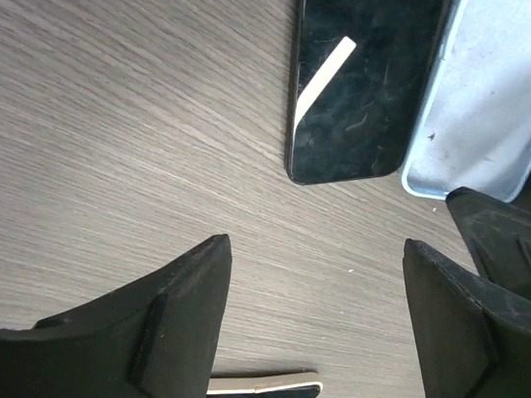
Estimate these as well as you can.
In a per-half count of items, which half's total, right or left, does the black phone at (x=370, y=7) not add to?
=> left
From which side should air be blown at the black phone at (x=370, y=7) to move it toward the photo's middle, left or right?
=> right
